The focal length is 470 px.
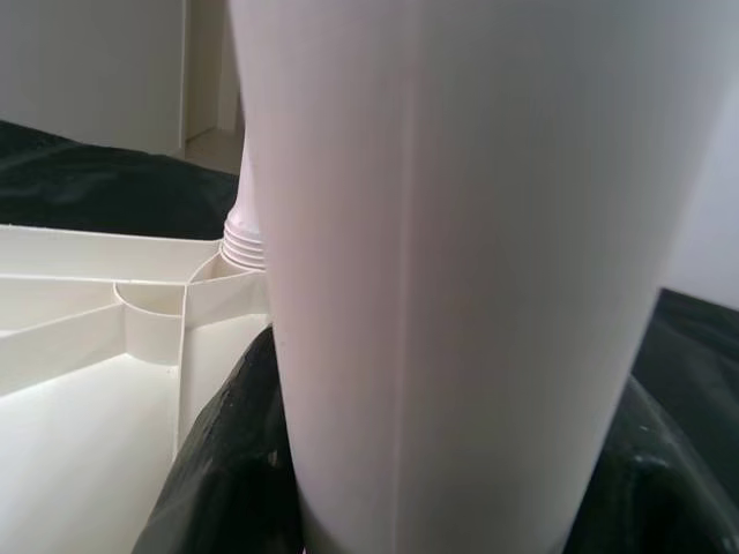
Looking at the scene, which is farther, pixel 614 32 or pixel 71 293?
pixel 71 293

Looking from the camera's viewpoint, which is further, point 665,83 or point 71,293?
point 71,293

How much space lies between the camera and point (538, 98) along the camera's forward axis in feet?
0.134

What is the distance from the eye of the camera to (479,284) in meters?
0.049

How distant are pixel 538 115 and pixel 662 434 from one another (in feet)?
0.150

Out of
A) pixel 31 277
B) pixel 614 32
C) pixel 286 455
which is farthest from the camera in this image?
pixel 31 277

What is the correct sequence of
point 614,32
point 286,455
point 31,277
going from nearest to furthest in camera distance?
1. point 614,32
2. point 286,455
3. point 31,277

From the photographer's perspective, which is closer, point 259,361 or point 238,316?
point 259,361

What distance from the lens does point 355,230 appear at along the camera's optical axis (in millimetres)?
49

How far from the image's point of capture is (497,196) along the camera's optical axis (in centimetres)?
4.5

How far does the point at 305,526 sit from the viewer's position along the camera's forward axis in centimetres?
6.3

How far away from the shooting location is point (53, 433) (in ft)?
0.740

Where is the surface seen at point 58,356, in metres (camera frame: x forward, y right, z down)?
(0.251, -0.168, 0.046)

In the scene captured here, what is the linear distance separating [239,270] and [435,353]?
0.292 m

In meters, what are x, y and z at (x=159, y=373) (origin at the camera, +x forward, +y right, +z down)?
(0.276, -0.124, 0.060)

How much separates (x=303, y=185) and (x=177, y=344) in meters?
0.258

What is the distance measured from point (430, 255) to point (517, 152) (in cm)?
1.3

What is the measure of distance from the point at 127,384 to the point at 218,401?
9.16 inches

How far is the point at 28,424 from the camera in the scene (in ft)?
0.745

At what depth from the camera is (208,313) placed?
1.031ft

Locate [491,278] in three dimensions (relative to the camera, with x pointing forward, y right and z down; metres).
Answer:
(0.048, 0.013, 0.001)

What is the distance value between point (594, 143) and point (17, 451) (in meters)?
0.268

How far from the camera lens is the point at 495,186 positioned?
4.4 cm
